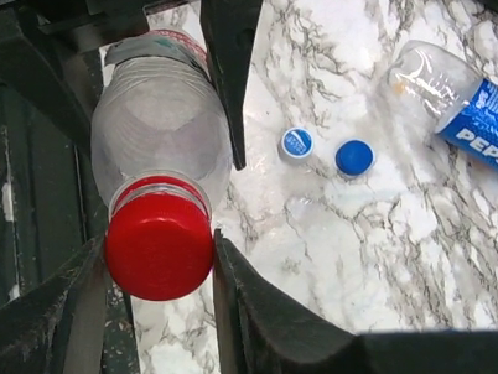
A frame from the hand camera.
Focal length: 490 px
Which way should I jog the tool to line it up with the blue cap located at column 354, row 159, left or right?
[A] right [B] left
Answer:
A
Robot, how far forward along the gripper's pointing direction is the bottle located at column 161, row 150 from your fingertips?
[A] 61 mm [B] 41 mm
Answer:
B
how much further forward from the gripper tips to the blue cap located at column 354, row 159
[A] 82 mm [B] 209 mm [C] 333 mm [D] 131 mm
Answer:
B
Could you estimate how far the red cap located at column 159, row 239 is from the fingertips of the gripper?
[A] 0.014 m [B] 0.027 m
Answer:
A
